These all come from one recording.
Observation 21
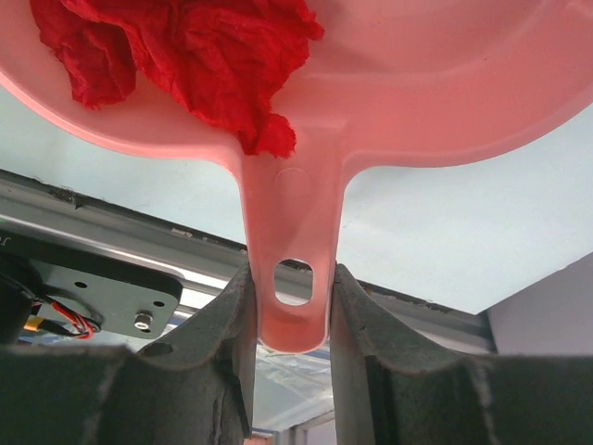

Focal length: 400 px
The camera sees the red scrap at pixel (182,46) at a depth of 8.6 cm.
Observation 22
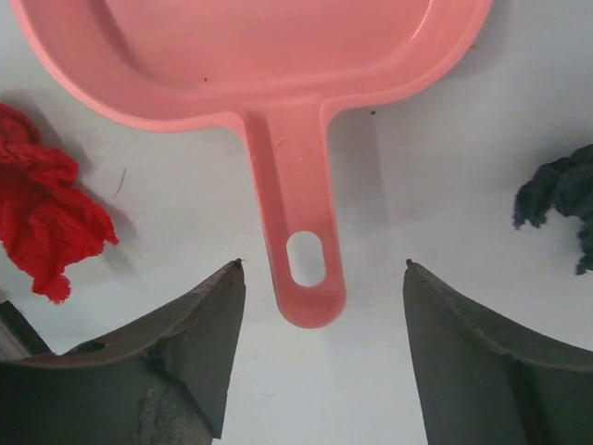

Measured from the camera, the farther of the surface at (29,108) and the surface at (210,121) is the surface at (29,108).
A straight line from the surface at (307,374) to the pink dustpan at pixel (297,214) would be 13.2 cm long.
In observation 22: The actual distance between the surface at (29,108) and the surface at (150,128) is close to 6.4 cm.
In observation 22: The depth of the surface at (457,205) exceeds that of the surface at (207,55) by 3.3 cm.
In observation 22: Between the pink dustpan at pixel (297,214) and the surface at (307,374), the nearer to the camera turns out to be the pink dustpan at pixel (297,214).
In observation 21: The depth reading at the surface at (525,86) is 9.7 cm.
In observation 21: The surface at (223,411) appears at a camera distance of 6.4 cm.
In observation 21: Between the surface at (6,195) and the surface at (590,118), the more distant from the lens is the surface at (6,195).
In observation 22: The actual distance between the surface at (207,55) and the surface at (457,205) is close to 12.5 cm.
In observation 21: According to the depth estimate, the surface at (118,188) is 16.5 cm from the camera.
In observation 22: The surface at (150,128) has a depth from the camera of 12.9 cm.
